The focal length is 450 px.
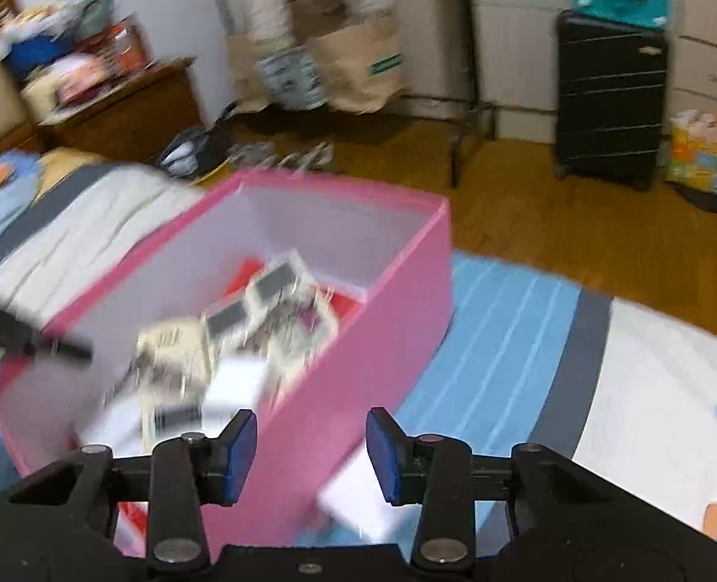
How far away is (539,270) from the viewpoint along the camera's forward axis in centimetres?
101.7

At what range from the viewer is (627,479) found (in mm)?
227

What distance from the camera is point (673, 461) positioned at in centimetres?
22.7

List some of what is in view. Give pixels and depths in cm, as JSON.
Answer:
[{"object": "nightstand", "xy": [122, 105], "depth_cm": 99.0}, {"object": "black suitcase", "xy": [610, 99], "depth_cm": 107.1}]

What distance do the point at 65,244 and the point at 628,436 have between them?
703 millimetres

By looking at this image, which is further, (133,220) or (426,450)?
(133,220)

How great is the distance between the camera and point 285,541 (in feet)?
0.73

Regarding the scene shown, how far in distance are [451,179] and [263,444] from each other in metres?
1.23

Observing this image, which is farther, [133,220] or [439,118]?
[439,118]

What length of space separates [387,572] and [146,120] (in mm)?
1268

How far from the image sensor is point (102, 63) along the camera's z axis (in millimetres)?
918

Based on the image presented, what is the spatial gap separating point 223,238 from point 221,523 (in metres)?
0.28

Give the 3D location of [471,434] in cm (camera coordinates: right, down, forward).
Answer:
(7.4, 9.1, 27.5)

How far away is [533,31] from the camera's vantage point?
3.937 ft

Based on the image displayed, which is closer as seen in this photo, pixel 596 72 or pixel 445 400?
pixel 445 400

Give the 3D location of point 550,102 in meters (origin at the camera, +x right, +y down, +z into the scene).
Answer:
(0.668, -0.645, 1.352)

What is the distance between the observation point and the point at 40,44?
32.68 inches

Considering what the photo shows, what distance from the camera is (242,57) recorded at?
1497 mm
